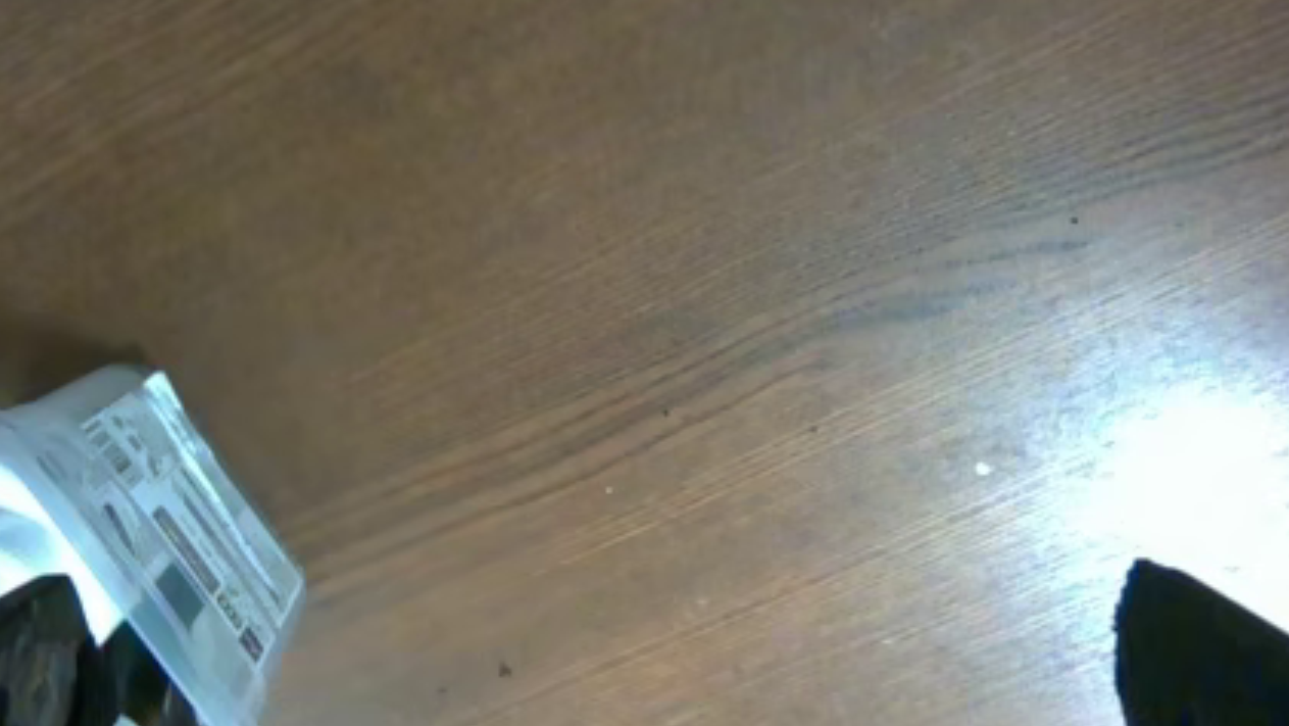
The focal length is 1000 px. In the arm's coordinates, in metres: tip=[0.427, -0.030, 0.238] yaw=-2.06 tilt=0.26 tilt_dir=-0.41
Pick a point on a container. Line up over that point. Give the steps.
Container: pixel (81, 473)
Spot straight below the gripper: (585, 248)
Error right in the picture: about -0.135 m
Error up in the picture: about -0.050 m
Picture right, in the arm's axes = (cos(yaw), sin(yaw)) = (cos(-2.06), sin(-2.06)) = (-0.470, -0.883)
Picture up, in the arm's axes = (-sin(yaw), cos(yaw)) = (0.883, -0.470)
Move = error right * picture right + error up * picture up = -0.135 * (-0.470, -0.883) + (-0.050) * (0.883, -0.470) = (0.019, 0.143) m
Target = tip + move = (0.427, -0.030) + (0.019, 0.143) = (0.446, 0.113) m
Distance to move = sqrt(0.019^2 + 0.143^2) = 0.144 m
Lined up before moving (within 0.02 m)? 0.144 >= 0.02, so no
